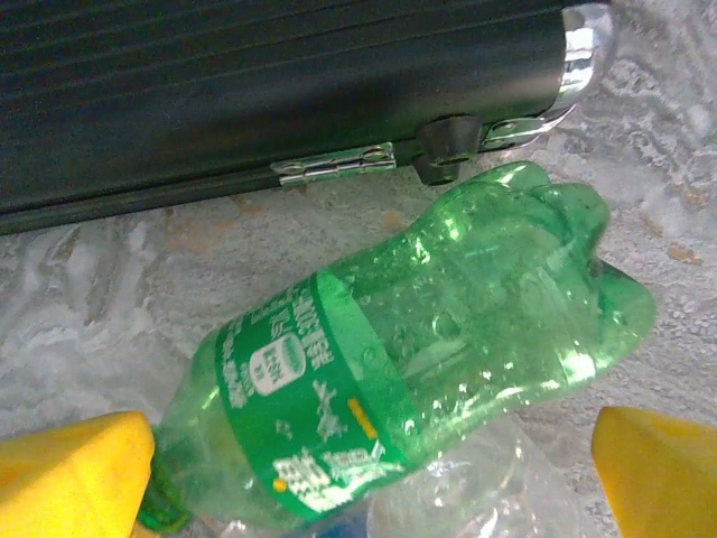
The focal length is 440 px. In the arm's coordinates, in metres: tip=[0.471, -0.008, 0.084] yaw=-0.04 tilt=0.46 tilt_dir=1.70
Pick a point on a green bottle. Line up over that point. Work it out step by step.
Green bottle: pixel (426, 348)
Where the gripper would land: (371, 429)
Error right in the image ~ 0.012 m
Error up in the image ~ 0.018 m
Image right, in the arm's axes = (cos(yaw), sin(yaw)) = (cos(-0.04), sin(-0.04)) = (0.999, -0.040)
Image up, in the arm's axes = (-sin(yaw), cos(yaw)) = (0.040, 0.999)
Move = error right * image right + error up * image up = 0.012 * (0.999, -0.040) + 0.018 * (0.040, 0.999) = (0.013, 0.018) m
Target = tip + move = (0.471, -0.008) + (0.013, 0.018) = (0.484, 0.010) m
Distance to move = sqrt(0.013**2 + 0.018**2) = 0.022 m
Lined up to begin with (within 0.02 m)? 0.022 >= 0.02, so no
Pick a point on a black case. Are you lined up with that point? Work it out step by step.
Black case: pixel (258, 90)
Where the gripper would land: (371, 429)
Error right in the image ~ -0.023 m
Error up in the image ~ 0.073 m
Image right, in the arm's axes = (cos(yaw), sin(yaw)) = (cos(-0.04), sin(-0.04)) = (0.999, -0.040)
Image up, in the arm's axes = (-sin(yaw), cos(yaw)) = (0.040, 0.999)
Move = error right * image right + error up * image up = -0.023 * (0.999, -0.040) + 0.073 * (0.040, 0.999) = (-0.020, 0.074) m
Target = tip + move = (0.471, -0.008) + (-0.020, 0.074) = (0.451, 0.066) m
Distance to move = sqrt((-0.020)**2 + 0.074**2) = 0.077 m
Lined up (within 0.02 m)? 0.077 >= 0.02, so no
